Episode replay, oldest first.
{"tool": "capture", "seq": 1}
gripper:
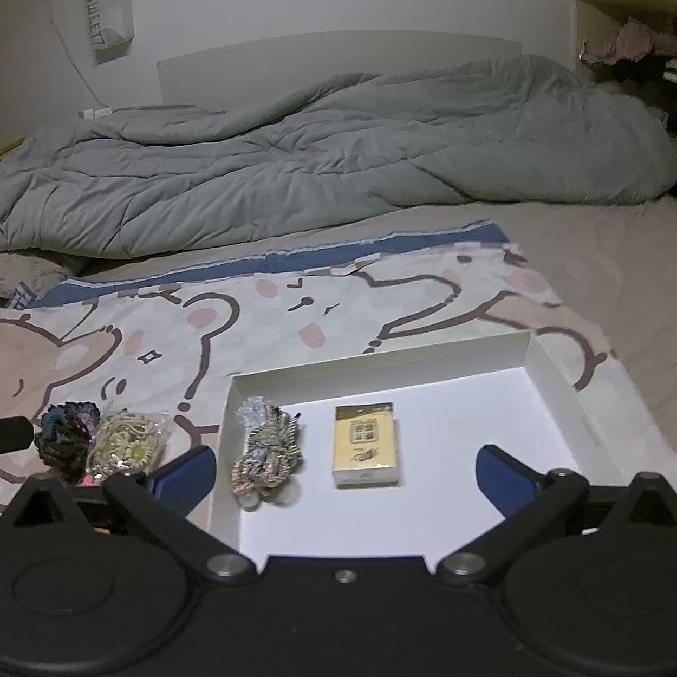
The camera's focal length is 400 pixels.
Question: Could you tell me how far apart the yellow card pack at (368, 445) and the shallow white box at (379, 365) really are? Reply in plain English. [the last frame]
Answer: ~94 millimeters

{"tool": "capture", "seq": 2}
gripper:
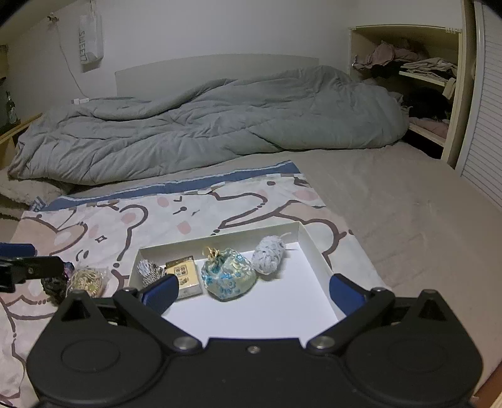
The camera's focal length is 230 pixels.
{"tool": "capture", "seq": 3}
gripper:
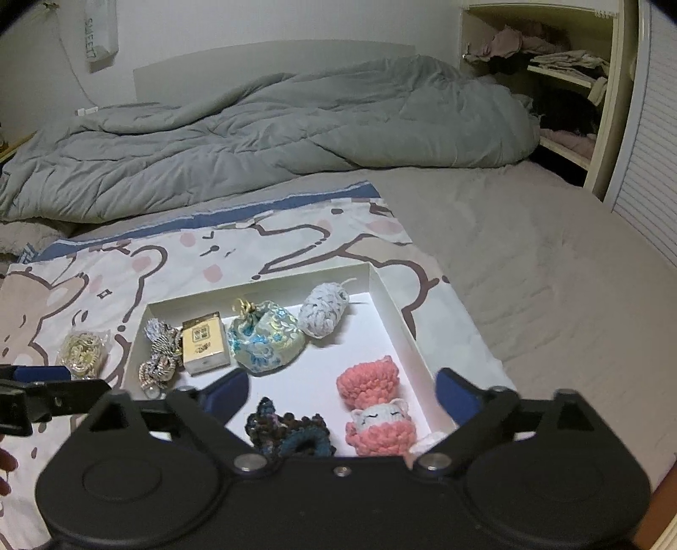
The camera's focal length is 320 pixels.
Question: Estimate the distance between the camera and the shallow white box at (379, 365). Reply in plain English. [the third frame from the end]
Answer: Its depth is about 400 millimeters.

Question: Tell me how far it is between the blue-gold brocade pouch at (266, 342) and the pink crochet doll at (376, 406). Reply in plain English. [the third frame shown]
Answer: Straight line: 146 millimeters.

